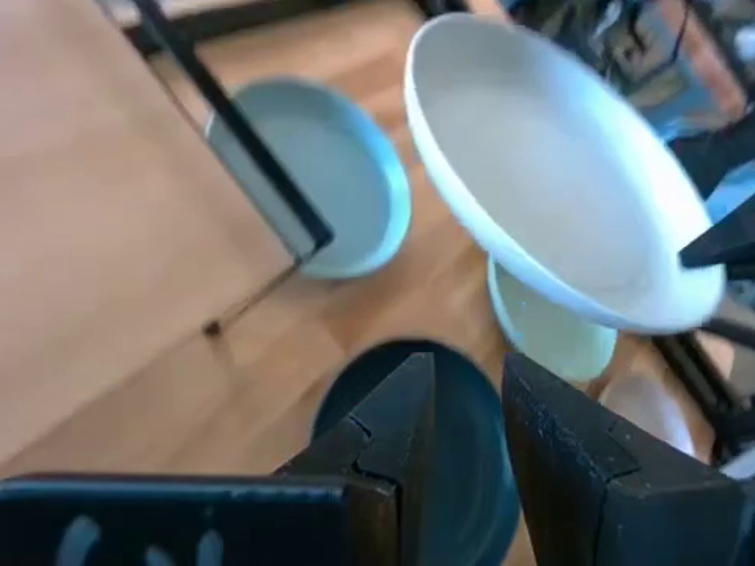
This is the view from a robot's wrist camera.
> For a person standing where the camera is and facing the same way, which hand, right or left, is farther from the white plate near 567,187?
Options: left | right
left
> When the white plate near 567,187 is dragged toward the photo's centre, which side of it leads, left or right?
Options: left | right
left
